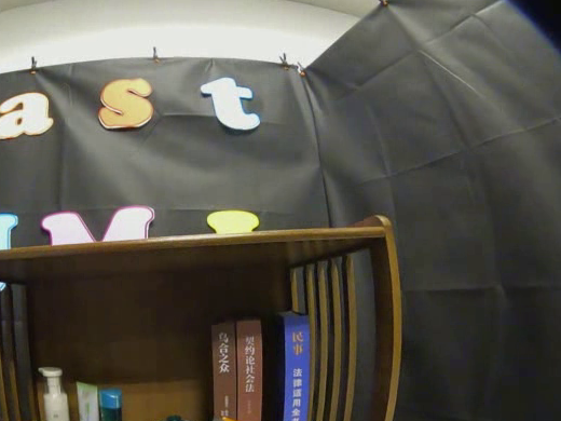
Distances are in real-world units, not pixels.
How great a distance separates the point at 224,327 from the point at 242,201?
0.743 m

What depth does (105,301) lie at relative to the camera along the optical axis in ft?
1.929

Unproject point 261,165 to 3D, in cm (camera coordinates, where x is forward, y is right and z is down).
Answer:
(128.3, -6.0, -18.3)

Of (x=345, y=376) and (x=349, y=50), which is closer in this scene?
(x=345, y=376)

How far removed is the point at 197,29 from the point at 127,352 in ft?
5.724

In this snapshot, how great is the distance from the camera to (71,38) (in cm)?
135.6

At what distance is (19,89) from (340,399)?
158.4 cm

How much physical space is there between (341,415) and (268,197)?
89.8 cm

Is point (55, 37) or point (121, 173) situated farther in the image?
point (55, 37)

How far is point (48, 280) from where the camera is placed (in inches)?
20.51

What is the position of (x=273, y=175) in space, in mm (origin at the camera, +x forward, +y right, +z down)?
(1281, -20, -143)

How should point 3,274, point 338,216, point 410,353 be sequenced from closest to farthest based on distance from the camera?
point 3,274
point 410,353
point 338,216

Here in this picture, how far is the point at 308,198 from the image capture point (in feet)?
4.231

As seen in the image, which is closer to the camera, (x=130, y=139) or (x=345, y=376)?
(x=345, y=376)

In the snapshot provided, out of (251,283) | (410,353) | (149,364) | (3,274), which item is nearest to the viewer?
(3,274)

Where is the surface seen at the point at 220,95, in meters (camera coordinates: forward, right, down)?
(1.379, -0.199, -0.540)

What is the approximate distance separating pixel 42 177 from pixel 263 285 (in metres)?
0.852

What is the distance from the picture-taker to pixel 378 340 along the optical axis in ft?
1.297

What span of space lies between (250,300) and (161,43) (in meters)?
1.453

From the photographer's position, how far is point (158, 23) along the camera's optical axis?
5.124ft

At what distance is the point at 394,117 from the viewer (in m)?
1.184

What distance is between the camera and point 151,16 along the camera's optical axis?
1.581m

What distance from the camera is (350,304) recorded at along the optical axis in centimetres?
48.1
